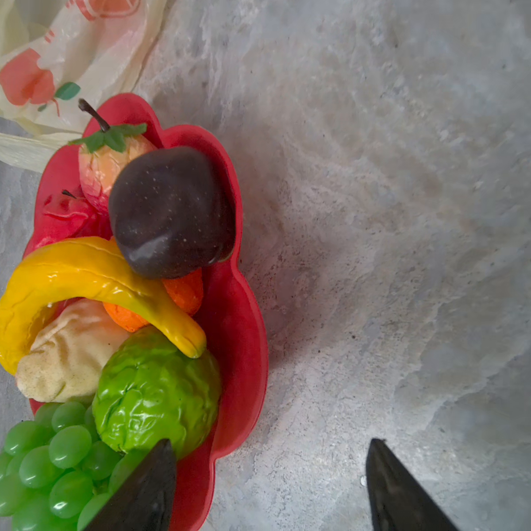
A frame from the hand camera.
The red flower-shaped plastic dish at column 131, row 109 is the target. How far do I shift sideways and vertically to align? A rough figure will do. The planar move that aligns the end effector with the red flower-shaped plastic dish at column 131, row 109 is 86mm left and 94mm up.
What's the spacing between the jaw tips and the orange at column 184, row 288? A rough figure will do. The separation between the fingertips and the orange at column 184, row 288 measures 114mm.
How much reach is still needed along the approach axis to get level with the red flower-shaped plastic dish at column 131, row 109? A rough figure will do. Measured along the approach axis, the fingertips are short of the red flower-shaped plastic dish at column 131, row 109 by 141mm.
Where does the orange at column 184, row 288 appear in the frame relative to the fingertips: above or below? The orange at column 184, row 288 appears above the fingertips in the frame.
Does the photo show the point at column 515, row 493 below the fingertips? Yes.
